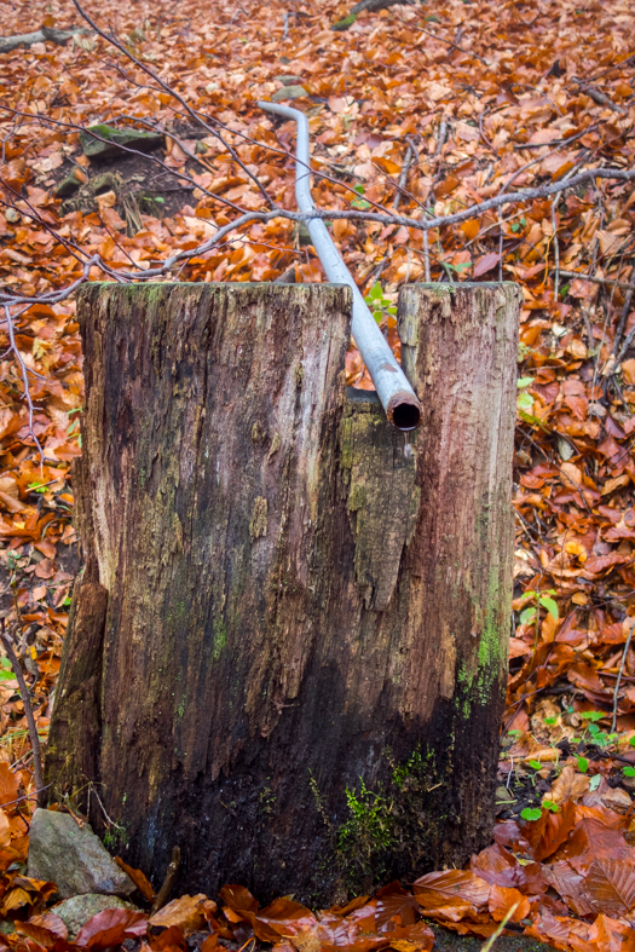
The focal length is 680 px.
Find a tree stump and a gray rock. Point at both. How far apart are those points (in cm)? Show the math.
Tree stump: pixel (288, 584), depth ≈ 72.9 cm
Gray rock: pixel (73, 858), depth ≈ 75.3 cm
Gap in the image plane ≈ 38.8 cm
Depth gap = 75.3 − 72.9 = 2.4 cm
Distance = √(gap in the image plane² + depth gap²) = √(38.8² + 2.4²) = 38.9 cm
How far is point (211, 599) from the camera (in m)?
0.742
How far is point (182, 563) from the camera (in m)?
0.747
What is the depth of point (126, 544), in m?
0.782
